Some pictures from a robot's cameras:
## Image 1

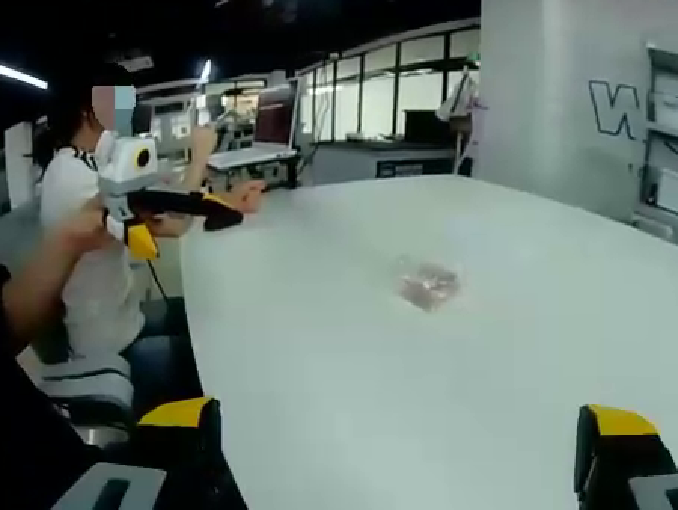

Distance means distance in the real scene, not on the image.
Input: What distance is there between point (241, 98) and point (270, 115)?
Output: roughly 417.4 cm
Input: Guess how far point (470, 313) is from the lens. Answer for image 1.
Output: roughly 36.1 cm
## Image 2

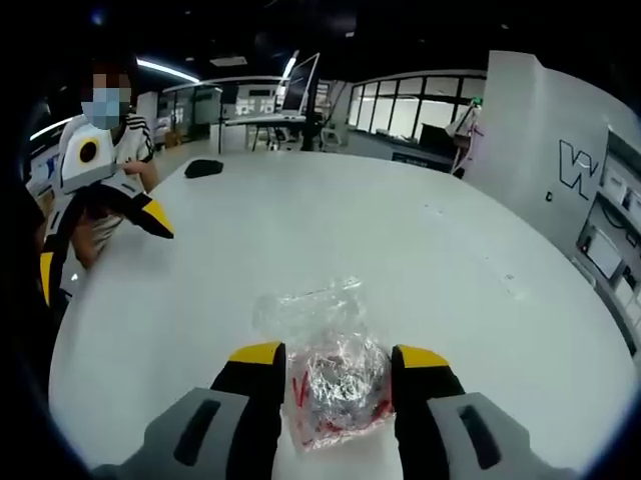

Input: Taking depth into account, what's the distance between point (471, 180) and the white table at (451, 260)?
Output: roughly 250.9 cm
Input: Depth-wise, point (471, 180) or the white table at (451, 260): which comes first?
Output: the white table at (451, 260)
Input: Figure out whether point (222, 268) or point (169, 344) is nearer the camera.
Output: point (169, 344)
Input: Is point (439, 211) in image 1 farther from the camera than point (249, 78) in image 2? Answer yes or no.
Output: no
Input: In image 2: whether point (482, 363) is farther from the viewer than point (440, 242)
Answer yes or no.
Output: no
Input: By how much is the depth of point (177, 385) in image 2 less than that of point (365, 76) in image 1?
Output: 456.0 cm
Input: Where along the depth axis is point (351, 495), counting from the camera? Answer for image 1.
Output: roughly 16.6 cm
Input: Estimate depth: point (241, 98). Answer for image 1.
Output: roughly 446.0 cm
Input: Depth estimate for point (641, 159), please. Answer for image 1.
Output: roughly 149.0 cm
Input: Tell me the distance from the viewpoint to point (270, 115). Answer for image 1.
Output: roughly 103.0 cm
